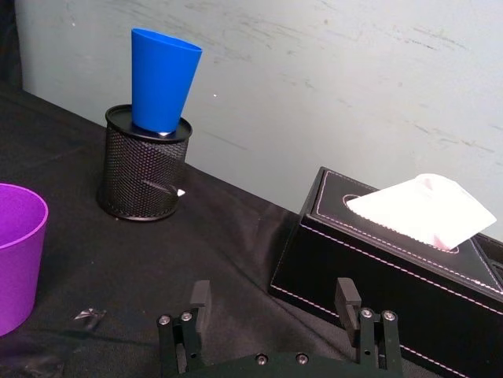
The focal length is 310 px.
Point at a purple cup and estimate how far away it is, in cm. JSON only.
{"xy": [23, 209], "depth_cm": 19.4}
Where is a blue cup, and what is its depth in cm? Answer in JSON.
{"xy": [165, 61], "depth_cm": 25.9}
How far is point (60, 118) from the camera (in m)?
0.470
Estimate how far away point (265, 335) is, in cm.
25.1
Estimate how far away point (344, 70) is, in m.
0.590
